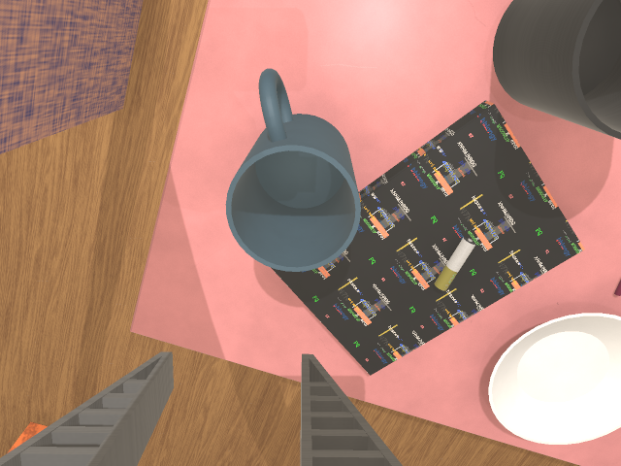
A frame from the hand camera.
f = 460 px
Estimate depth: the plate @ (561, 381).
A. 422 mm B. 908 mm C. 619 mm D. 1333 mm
A
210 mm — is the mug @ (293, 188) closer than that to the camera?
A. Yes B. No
B
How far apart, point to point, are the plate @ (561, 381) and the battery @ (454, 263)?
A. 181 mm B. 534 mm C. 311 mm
A
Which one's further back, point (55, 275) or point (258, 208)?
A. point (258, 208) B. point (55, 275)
B
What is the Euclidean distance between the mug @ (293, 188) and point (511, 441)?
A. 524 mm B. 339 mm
B
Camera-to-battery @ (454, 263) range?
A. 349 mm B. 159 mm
A
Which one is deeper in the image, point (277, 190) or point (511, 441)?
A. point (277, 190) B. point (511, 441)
B
